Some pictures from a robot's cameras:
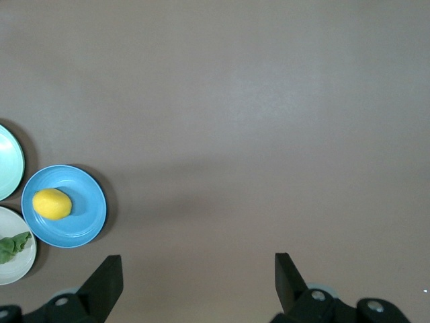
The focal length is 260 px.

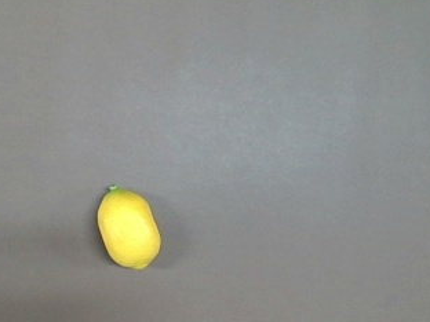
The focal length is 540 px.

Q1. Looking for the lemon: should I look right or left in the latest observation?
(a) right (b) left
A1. b

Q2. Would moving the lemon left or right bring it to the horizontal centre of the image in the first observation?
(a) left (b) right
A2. b

